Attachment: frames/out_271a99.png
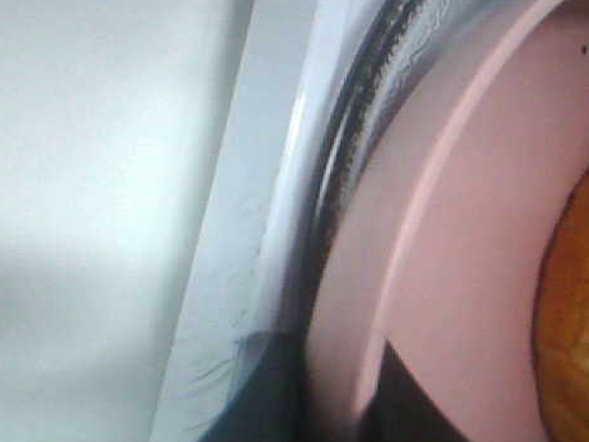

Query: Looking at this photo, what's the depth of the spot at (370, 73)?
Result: Around 12.7 cm
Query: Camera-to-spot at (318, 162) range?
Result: Around 12.4 cm
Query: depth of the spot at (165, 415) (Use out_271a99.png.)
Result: Around 13.5 cm
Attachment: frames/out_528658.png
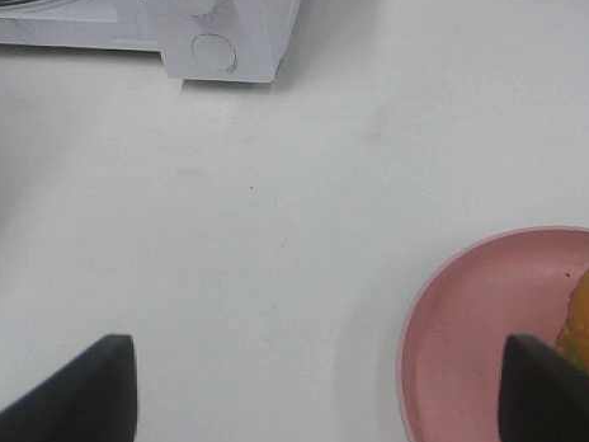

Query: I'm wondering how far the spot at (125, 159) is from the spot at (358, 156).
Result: Around 18.3 cm
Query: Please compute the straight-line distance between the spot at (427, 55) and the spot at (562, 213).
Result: Around 19.9 cm
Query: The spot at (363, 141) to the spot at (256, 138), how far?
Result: Around 8.5 cm
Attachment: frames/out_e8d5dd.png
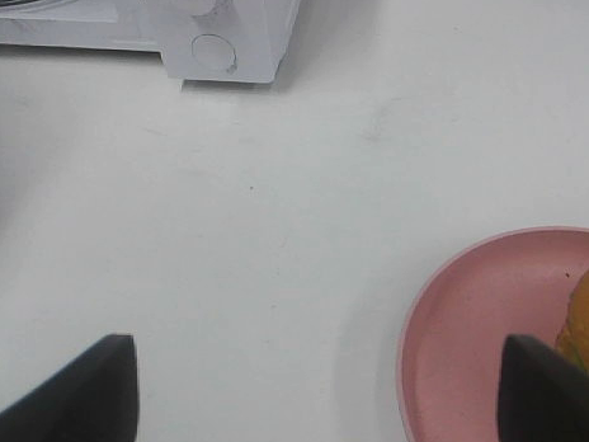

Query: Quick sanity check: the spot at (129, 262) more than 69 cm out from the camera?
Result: No
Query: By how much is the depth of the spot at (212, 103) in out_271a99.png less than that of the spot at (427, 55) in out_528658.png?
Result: 38.7 cm
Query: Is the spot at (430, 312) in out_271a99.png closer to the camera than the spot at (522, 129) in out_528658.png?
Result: Yes
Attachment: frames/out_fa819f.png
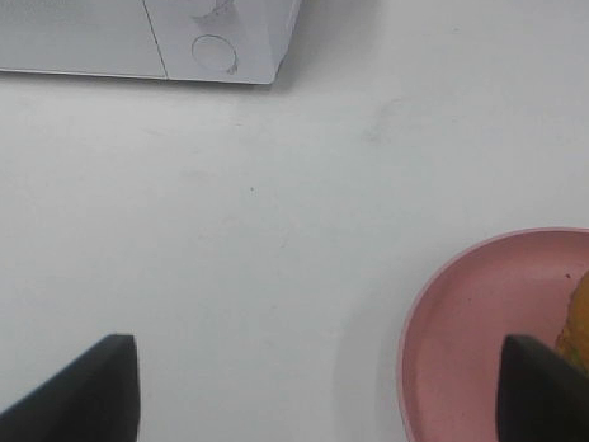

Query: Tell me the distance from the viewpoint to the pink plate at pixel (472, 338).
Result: Around 36.7 cm
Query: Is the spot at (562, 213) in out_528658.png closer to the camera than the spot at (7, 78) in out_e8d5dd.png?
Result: Yes
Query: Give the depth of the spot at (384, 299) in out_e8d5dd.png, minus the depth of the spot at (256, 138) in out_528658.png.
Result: -10.7 cm
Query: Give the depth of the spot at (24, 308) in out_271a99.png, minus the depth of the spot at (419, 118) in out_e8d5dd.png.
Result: -35.7 cm
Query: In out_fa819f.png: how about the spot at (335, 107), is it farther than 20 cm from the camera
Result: Yes
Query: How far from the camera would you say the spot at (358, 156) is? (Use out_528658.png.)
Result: Around 47.9 cm
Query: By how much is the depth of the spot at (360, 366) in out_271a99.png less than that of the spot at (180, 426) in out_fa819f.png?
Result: 27.0 cm
